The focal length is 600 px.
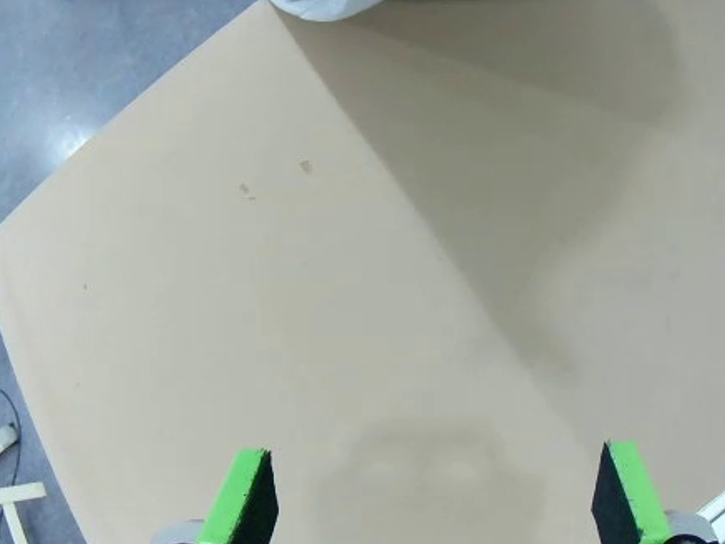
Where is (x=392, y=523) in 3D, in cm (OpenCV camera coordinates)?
(2.4, 18.7, 42.1)

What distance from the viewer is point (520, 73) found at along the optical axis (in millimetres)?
458

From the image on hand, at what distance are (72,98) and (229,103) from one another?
152.6 centimetres

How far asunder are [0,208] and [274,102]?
1.686 metres

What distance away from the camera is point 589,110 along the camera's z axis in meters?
0.436

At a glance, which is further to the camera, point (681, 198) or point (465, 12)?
point (465, 12)

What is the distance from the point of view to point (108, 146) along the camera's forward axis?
22.15 inches

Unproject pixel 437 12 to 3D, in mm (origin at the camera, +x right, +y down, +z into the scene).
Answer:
(67, -226, 487)

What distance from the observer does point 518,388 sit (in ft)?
1.364

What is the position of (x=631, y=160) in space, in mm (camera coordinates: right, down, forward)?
(205, -84, 421)

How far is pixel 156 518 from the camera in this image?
1.557 ft

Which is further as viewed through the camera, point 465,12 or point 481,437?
point 465,12

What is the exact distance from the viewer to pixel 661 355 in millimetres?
391

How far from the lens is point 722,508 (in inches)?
14.00

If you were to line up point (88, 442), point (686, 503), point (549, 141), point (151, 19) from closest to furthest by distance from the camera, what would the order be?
point (686, 503)
point (549, 141)
point (88, 442)
point (151, 19)

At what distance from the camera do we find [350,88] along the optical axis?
497 mm

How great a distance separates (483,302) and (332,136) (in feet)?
0.611

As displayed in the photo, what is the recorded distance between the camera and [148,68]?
1.677 m

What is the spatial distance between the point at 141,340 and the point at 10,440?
143.6 cm

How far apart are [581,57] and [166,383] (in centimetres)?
44.4

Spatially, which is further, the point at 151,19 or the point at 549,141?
the point at 151,19

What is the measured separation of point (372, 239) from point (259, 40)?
0.754 ft

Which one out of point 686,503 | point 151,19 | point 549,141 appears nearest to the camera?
point 686,503
